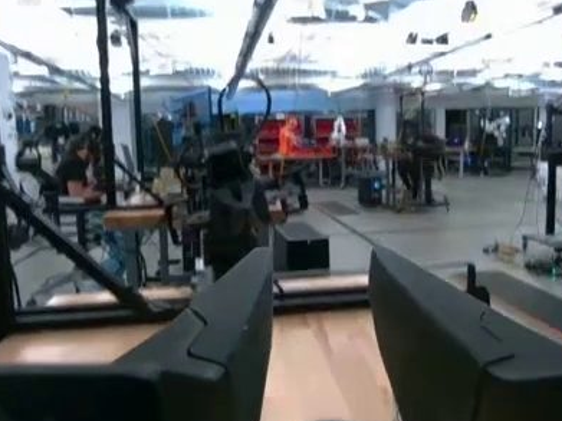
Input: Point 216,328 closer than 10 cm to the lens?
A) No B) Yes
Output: B
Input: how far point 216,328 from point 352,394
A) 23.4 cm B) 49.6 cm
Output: B
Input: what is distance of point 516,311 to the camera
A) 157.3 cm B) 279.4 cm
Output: B
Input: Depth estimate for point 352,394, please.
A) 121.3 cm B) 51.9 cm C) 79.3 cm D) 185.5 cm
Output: B
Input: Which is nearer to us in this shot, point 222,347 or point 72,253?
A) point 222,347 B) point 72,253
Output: A
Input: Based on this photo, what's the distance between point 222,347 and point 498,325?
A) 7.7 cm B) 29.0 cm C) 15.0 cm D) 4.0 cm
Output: D
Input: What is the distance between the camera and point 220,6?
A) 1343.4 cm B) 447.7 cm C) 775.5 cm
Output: B
